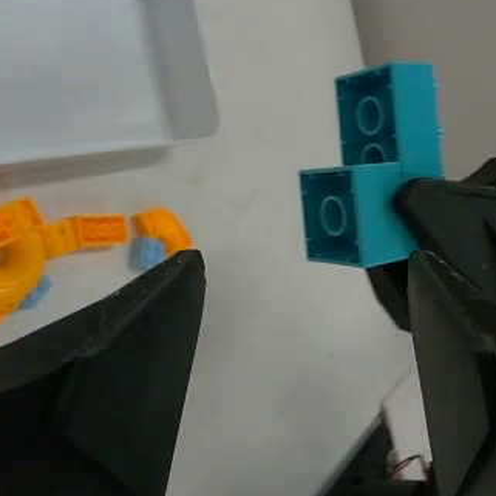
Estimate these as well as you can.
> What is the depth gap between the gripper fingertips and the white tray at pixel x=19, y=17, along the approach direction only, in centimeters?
~17.3 cm
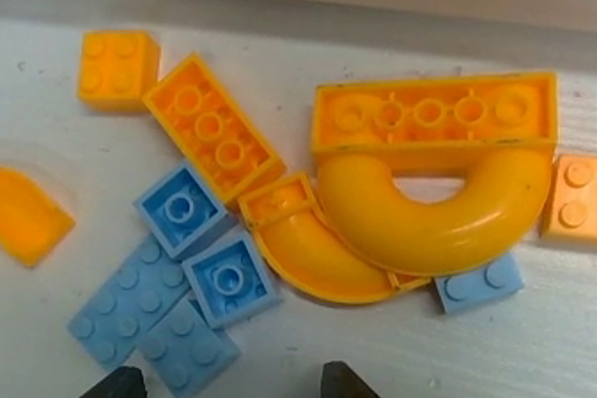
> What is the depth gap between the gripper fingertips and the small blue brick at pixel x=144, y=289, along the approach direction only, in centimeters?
~2.4 cm
